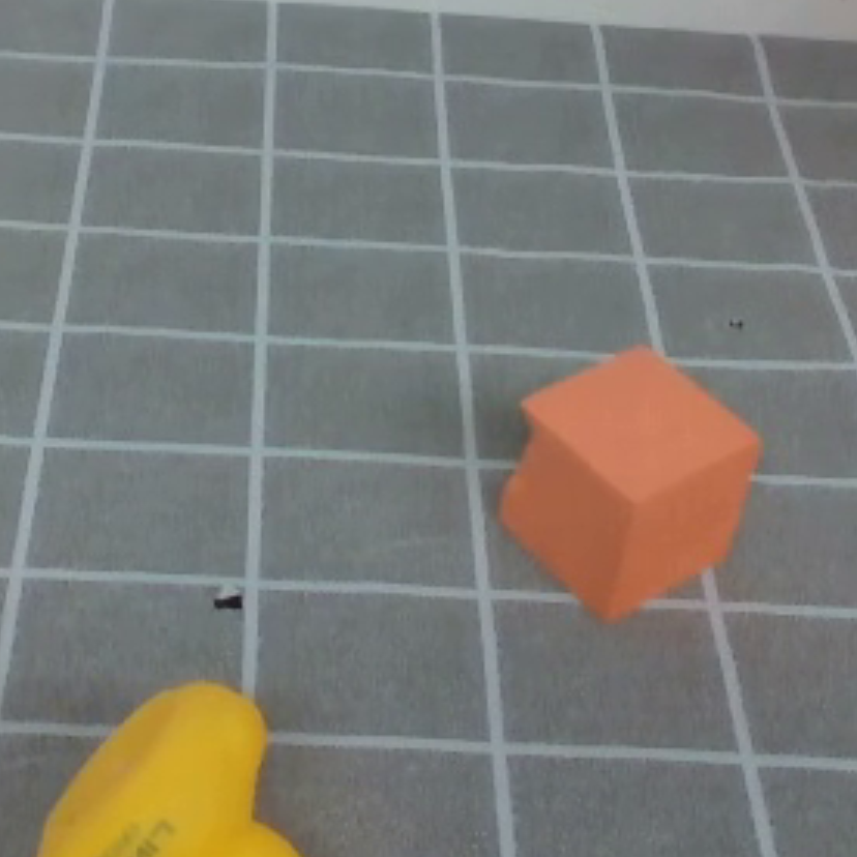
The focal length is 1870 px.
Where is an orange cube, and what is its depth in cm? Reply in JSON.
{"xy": [628, 495], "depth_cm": 37.4}
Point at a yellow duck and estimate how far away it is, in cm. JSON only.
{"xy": [150, 846], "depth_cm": 30.2}
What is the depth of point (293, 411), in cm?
43.9
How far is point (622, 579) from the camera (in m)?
0.389
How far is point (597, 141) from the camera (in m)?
0.538
